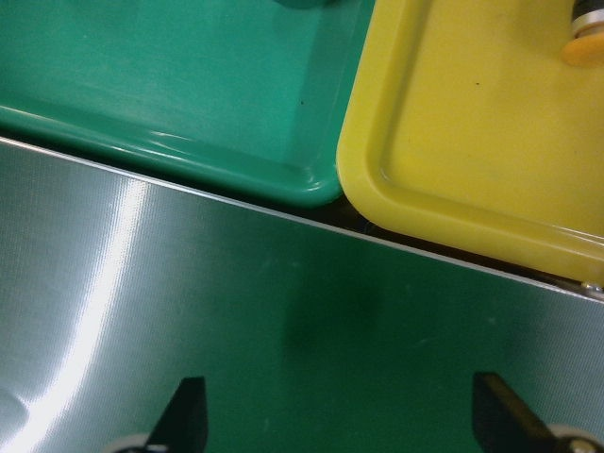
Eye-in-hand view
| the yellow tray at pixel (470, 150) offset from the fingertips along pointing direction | 0.087m |
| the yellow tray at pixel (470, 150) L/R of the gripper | Right |
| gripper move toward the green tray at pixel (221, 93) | Left 0.058m, up 0.121m, forward 0.095m |
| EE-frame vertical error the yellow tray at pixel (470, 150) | Up 0.090m |
